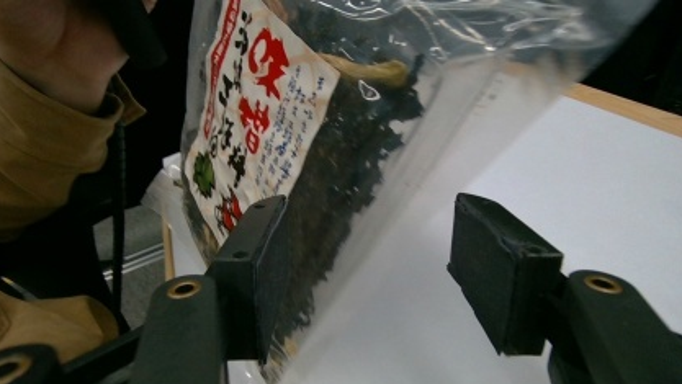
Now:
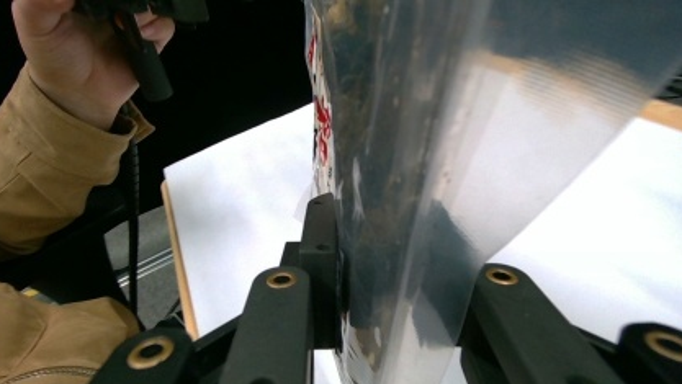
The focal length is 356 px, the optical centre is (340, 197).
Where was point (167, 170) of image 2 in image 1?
[165, 161]
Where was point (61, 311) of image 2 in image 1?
[29, 309]
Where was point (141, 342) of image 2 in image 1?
on the gripper
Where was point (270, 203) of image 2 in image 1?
hidden
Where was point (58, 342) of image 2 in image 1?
hidden
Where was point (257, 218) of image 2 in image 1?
hidden
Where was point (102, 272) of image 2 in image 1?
[86, 265]
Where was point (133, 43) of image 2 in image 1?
[133, 9]
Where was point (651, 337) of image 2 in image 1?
on the gripper
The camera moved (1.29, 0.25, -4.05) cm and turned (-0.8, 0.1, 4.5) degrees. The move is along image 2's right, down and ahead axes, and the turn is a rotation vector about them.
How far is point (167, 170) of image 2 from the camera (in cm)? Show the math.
Same point in image 1: (165, 161)
Lens distortion: small
With the camera's turn undone = (165, 161) rotated by (0.8, -0.1, -4.5) degrees = (162, 170)
Disparity in x = 162 - 167 = -5 px, too small to triangulate
Estimated depth ≈ 53.0 cm
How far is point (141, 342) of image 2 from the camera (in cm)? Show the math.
Same point in image 1: it moves with the camera, so can't triangulate
Estimated depth ≈ 6.4 cm
